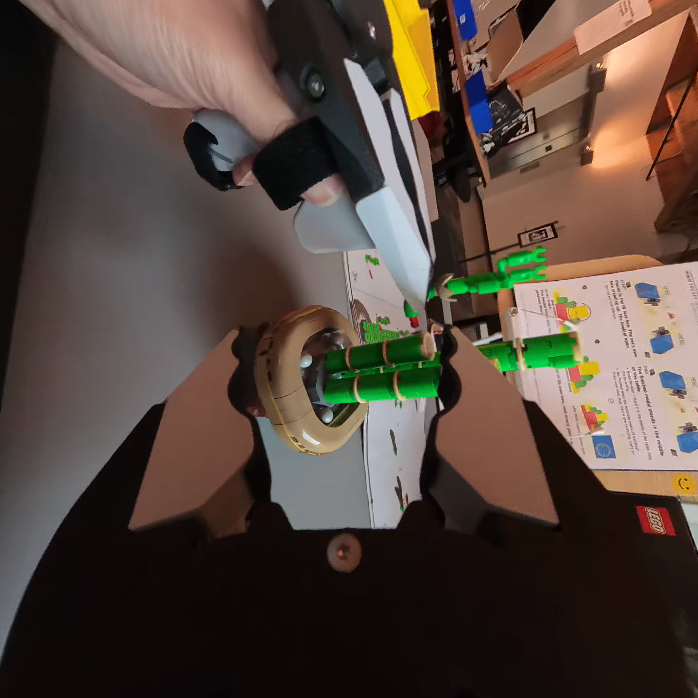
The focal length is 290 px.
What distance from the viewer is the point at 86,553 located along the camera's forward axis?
54 mm

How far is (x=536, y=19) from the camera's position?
65.63 inches

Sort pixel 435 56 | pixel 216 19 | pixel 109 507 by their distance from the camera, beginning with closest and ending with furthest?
1. pixel 109 507
2. pixel 216 19
3. pixel 435 56

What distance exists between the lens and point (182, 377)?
0.169 m

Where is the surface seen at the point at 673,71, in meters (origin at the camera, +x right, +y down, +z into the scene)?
(5.023, -4.297, 4.534)

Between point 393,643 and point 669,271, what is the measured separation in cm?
62.1

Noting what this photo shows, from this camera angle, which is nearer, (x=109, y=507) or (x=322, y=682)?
(x=322, y=682)

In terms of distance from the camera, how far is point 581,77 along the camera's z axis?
4573 mm

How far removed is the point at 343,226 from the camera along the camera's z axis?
13.7 cm

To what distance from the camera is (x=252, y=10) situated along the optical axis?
11.0cm

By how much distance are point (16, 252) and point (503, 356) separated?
0.218 m

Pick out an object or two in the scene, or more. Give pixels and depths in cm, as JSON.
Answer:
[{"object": "branch", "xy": [487, 281], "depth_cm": 13.3}, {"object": "tan pot", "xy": [302, 426], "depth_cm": 17.0}]

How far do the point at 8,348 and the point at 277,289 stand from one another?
156 mm

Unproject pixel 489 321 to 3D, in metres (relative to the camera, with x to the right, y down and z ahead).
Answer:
(0.815, -0.158, 1.704)

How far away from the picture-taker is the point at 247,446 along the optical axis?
74 mm

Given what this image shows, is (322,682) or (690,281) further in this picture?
(690,281)

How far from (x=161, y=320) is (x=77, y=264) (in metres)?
0.042

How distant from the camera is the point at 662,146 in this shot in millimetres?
4960
